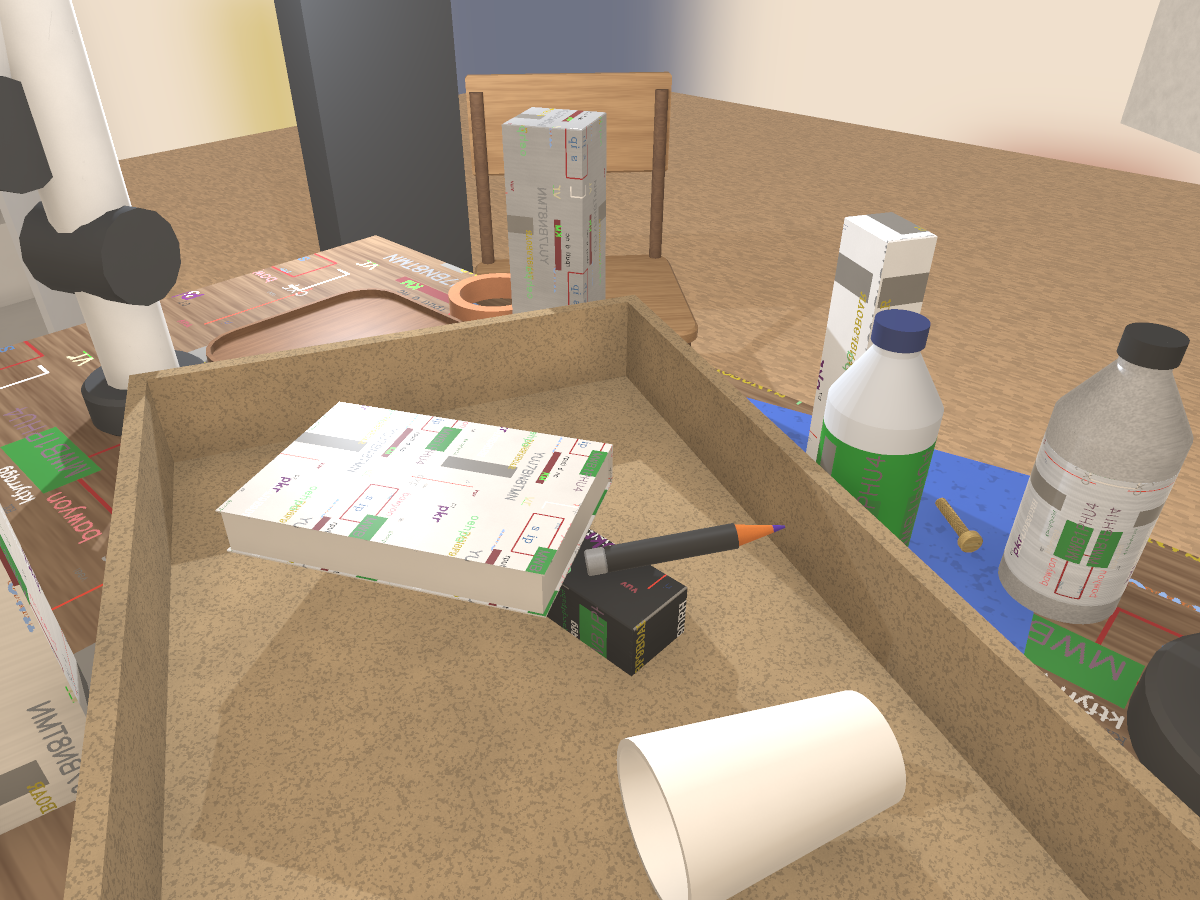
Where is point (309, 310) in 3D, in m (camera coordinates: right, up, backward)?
(-0.301, 0.144, -0.881)

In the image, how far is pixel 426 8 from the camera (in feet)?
5.12

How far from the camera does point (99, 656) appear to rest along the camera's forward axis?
392mm

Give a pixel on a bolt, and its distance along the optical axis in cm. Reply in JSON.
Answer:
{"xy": [965, 536], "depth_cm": 56.4}

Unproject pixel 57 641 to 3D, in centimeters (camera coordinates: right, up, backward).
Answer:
(-25.4, -9.0, -39.9)

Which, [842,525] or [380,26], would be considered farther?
[380,26]

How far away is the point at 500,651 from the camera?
0.49m

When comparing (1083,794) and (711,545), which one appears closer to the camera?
(1083,794)

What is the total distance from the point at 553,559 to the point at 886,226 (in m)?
0.30

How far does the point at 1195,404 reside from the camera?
231.0 cm

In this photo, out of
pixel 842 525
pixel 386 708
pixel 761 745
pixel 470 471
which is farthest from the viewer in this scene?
pixel 470 471

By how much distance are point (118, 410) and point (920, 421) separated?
0.59 m

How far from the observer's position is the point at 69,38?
55.9 centimetres

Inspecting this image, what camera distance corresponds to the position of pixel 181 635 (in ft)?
1.64

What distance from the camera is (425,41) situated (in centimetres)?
158.3

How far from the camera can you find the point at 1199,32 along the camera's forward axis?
14.586 feet

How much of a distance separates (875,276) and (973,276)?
283.4 centimetres

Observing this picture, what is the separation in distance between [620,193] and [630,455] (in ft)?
11.22
